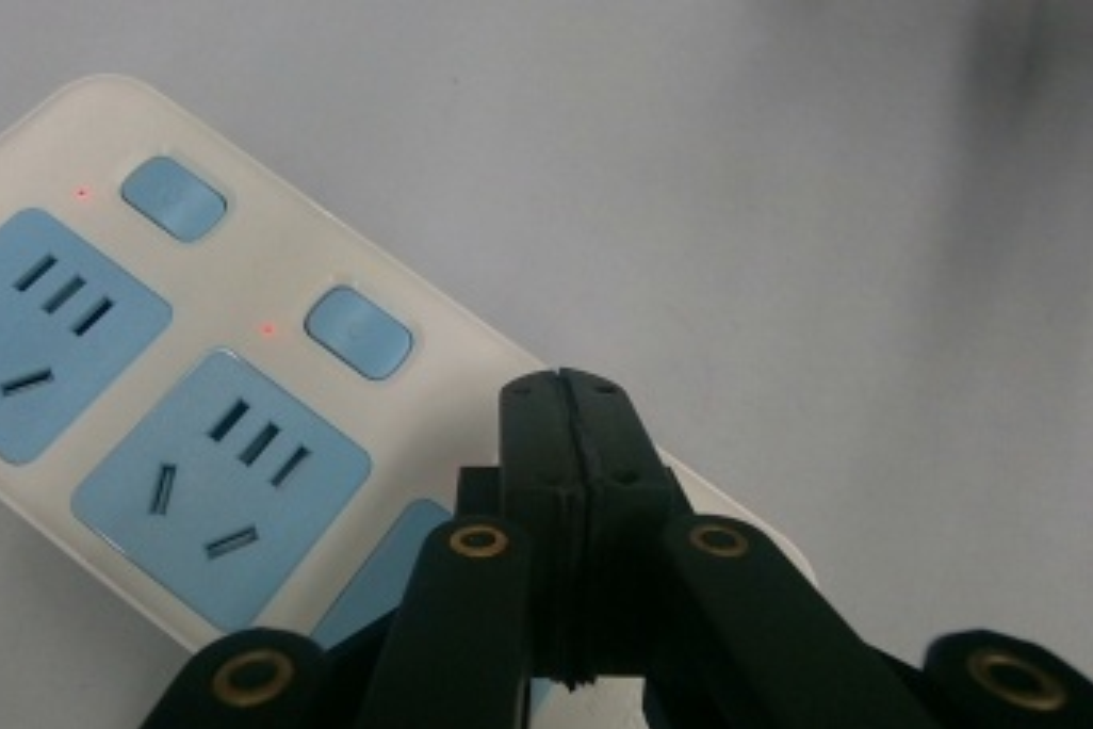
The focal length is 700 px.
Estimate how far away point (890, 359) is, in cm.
16.8
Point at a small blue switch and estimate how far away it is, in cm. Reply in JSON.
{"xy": [164, 190], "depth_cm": 12.6}
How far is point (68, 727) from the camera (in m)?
0.123
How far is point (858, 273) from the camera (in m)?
0.174
